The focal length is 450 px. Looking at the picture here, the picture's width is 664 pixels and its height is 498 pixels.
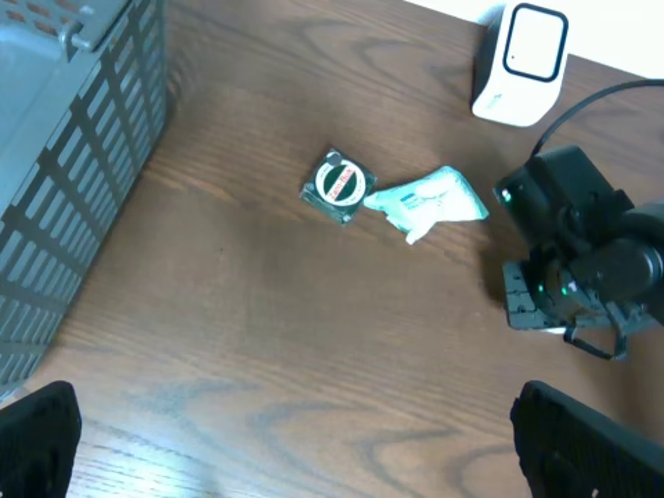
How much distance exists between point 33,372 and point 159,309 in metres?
0.128

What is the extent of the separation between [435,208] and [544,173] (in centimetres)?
15.3

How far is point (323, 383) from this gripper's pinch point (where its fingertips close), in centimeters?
38.4

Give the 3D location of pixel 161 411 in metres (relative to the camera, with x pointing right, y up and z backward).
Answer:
(-0.166, -0.158, -0.420)

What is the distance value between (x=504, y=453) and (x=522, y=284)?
0.610ft

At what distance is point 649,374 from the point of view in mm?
550

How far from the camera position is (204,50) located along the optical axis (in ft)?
1.731

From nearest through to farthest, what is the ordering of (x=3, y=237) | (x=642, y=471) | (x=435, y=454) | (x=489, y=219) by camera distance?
(x=642, y=471)
(x=3, y=237)
(x=435, y=454)
(x=489, y=219)

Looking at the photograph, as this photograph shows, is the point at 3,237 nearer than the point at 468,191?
Yes

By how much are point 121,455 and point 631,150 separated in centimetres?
71.8

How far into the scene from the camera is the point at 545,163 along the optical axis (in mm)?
349

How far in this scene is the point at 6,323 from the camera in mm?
273

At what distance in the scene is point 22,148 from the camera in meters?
0.199

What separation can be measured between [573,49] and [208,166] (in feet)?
1.737

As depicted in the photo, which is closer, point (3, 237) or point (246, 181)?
point (3, 237)

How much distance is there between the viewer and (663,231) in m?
0.272

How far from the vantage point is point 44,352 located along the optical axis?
399mm

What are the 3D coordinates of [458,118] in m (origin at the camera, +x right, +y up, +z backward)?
(0.159, 0.166, -0.585)

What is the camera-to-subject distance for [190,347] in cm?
44.2

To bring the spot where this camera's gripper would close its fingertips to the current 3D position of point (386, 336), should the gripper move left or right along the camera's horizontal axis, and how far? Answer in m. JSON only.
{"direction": "right", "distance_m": 0.067}

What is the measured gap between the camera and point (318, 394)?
46.0 cm

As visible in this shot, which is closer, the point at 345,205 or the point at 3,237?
the point at 3,237

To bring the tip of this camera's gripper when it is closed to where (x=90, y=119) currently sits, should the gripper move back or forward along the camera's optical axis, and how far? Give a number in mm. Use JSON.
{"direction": "forward", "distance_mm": 168}

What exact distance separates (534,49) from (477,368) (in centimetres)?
37.1

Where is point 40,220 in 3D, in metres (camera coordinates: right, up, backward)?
(-0.176, 0.017, -0.255)

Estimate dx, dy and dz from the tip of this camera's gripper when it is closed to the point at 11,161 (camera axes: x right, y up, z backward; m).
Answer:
(-0.139, 0.075, -0.101)

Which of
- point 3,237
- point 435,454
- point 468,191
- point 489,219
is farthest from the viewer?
point 489,219
